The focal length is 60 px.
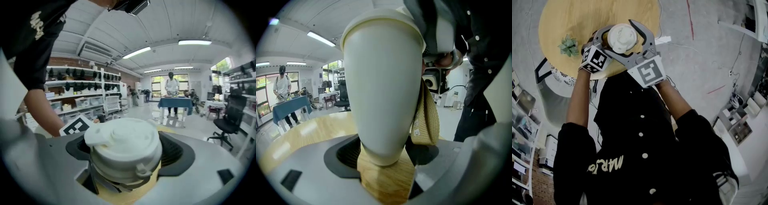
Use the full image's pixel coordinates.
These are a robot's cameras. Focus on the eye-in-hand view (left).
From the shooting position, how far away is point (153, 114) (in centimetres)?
249.6

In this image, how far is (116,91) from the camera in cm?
300.3

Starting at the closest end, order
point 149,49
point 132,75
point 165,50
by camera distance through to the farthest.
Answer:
point 149,49 → point 165,50 → point 132,75

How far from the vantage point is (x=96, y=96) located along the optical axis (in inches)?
89.43

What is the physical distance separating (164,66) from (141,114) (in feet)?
12.301

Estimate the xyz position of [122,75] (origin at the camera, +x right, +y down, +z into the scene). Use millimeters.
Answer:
(-364, -1864, 4103)

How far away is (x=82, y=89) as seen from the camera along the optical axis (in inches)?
66.70

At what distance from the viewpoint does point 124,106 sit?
9.271ft

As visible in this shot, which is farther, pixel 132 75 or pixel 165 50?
pixel 132 75

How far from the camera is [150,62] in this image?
3421mm

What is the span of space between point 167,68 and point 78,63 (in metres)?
5.654

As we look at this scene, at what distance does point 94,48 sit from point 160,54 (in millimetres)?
3045

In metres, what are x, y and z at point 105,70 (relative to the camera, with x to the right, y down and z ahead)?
(-1.206, -1.655, 2.970)

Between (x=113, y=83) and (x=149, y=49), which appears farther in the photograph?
(x=113, y=83)

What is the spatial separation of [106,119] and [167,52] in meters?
4.163

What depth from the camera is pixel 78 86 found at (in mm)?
1587

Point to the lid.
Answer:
(123, 138)

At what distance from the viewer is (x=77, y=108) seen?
1586mm
